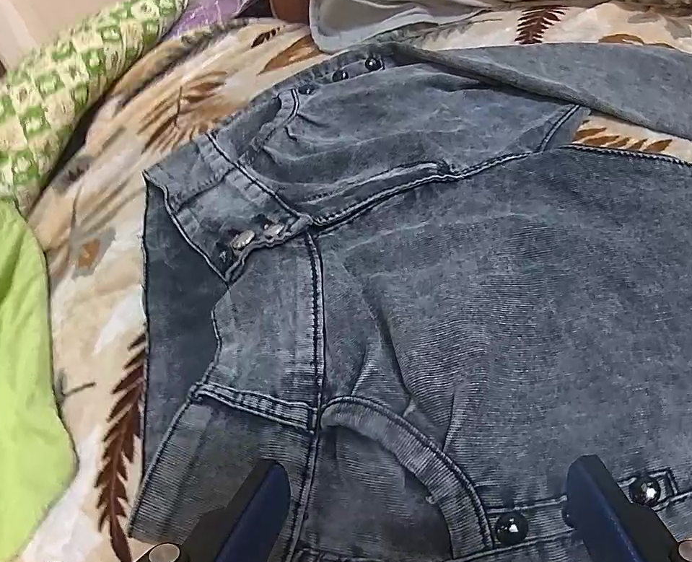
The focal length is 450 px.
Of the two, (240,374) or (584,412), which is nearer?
(584,412)

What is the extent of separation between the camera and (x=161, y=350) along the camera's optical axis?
28.8 centimetres

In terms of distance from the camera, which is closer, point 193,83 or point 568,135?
point 568,135

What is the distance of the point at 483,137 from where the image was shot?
0.320 meters

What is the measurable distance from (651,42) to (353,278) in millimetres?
458

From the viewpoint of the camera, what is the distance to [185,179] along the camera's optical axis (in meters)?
0.388

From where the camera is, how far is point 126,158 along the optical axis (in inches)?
19.67

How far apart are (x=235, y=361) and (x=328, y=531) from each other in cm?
10.1

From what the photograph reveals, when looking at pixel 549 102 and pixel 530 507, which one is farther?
pixel 549 102

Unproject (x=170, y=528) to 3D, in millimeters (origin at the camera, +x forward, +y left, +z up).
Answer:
(162, 79, -100)

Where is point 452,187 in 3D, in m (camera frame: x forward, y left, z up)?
(0.286, -0.067, 0.061)

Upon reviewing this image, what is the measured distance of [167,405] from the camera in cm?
26.0

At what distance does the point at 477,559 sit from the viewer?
0.517 ft

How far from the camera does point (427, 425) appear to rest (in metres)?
0.187

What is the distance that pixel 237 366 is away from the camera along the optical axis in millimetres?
232

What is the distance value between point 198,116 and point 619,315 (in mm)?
498

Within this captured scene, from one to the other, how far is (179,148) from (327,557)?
401mm

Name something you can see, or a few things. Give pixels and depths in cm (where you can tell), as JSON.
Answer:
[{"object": "leaf-patterned blanket", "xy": [83, 400], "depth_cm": 30.3}, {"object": "green patterned quilt", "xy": [61, 83]}]
